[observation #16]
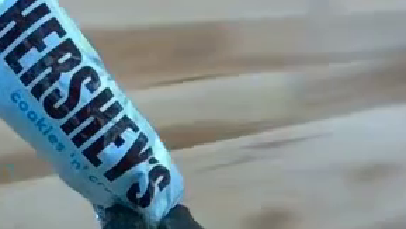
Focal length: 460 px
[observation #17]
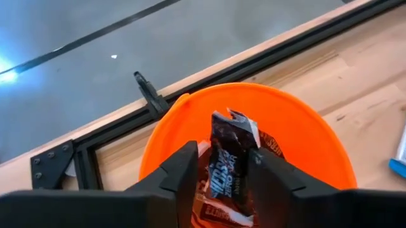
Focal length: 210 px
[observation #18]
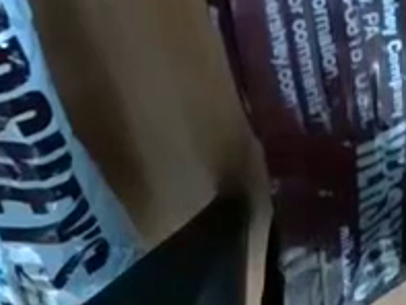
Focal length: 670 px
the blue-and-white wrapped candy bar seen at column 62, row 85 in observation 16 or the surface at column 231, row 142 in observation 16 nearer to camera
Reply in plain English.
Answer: Looks like the blue-and-white wrapped candy bar seen at column 62, row 85 in observation 16.
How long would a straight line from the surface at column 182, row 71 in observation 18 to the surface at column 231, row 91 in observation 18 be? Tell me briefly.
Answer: Roughly 7 millimeters.
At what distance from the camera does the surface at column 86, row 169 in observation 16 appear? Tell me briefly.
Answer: Roughly 99 millimeters.
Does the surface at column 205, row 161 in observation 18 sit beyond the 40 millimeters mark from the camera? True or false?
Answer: true
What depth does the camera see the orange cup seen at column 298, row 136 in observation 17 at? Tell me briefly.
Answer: It's about 164 millimeters away.
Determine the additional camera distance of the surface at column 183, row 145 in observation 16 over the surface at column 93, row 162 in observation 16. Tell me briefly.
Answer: Around 208 millimeters deeper.
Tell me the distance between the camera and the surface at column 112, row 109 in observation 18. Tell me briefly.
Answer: It's roughly 97 millimeters from the lens.
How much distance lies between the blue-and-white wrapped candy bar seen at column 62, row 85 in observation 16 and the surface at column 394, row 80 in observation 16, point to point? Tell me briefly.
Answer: Looks like 406 millimeters.
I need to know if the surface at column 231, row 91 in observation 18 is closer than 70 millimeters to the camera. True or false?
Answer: false
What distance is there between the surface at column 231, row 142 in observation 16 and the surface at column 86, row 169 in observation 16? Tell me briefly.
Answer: Roughly 236 millimeters in a straight line.
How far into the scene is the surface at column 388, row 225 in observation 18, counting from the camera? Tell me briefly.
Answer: That's 92 millimeters.
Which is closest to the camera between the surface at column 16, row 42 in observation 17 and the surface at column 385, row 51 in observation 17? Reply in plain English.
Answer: The surface at column 385, row 51 in observation 17, by the look of it.
